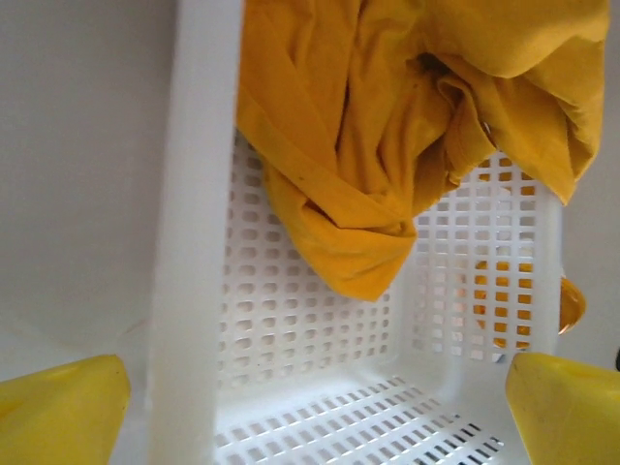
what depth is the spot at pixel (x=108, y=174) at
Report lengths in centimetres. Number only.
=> 15.8
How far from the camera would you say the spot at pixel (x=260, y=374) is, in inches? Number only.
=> 8.3
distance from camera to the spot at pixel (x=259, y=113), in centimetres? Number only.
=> 17.6
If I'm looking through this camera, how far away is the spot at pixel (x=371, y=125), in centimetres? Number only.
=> 20.6
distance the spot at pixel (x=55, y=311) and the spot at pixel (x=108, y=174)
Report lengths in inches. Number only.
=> 2.3
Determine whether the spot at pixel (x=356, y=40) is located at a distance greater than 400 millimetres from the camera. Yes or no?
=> no
